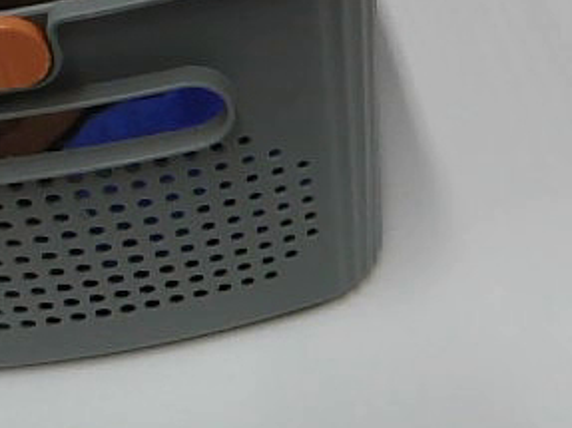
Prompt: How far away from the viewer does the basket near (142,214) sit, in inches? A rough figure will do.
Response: The depth is 15 in.

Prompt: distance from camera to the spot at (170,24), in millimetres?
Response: I'd estimate 314 mm.

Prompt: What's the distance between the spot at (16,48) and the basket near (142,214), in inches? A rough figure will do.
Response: My estimate is 4 in.

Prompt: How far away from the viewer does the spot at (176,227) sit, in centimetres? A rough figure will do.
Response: Its depth is about 39 cm.

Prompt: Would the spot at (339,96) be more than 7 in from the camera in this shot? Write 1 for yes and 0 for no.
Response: 1

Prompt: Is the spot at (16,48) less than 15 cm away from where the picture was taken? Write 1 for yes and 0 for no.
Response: 0

